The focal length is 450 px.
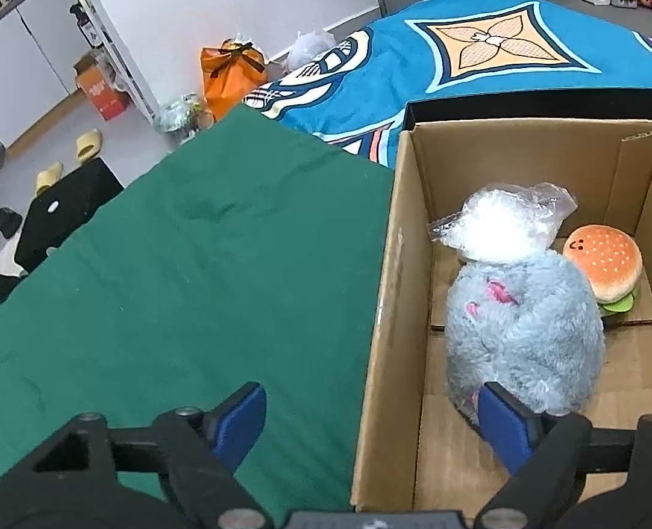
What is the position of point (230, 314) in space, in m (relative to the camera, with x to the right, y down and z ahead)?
(-0.071, 0.036, 0.327)

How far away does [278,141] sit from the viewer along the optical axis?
17.24 inches

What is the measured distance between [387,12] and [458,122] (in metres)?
1.574

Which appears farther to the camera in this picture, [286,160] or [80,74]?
[80,74]

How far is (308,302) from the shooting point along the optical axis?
311 mm

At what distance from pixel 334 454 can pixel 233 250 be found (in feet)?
0.632

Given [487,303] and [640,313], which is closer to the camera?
[487,303]

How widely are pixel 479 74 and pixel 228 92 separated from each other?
93.5cm

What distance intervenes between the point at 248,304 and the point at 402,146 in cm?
16.9

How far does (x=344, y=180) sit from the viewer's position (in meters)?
0.374

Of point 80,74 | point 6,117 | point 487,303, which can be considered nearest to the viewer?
point 487,303

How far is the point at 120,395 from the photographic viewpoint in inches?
12.37

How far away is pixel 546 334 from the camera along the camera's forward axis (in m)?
0.161

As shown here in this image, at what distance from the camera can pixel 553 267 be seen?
0.184 m

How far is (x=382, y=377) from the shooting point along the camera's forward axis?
154mm

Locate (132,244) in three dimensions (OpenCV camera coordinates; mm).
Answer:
(-194, -22, 418)

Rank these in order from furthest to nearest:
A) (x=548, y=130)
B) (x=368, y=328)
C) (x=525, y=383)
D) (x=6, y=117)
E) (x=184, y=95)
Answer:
(x=6, y=117) → (x=184, y=95) → (x=368, y=328) → (x=548, y=130) → (x=525, y=383)

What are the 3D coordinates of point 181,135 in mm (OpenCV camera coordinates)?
(-428, -377, 1232)

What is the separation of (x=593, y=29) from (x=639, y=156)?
13.18 inches

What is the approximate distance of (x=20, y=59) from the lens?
1.741 m

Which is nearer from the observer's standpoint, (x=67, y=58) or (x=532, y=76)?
(x=532, y=76)

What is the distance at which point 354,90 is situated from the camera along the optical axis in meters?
0.443

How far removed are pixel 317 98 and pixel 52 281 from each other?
353 millimetres
